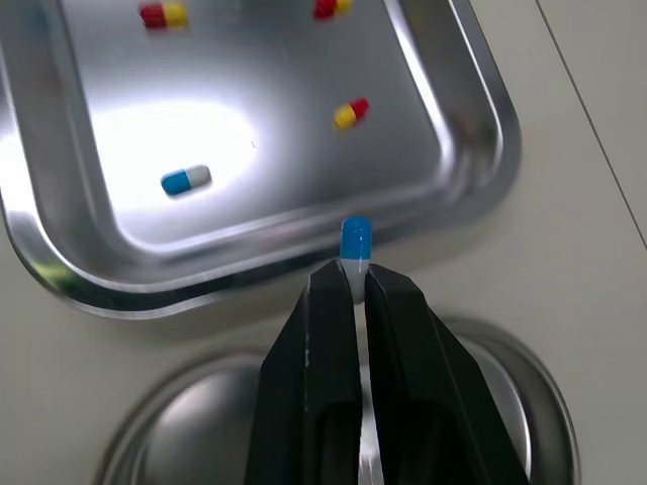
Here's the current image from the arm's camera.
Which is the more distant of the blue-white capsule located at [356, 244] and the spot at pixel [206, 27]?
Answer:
spot at pixel [206, 27]
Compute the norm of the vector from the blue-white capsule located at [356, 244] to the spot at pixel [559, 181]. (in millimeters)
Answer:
156
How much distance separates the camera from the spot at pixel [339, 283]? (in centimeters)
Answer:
8.5
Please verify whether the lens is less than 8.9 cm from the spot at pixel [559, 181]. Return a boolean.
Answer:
False
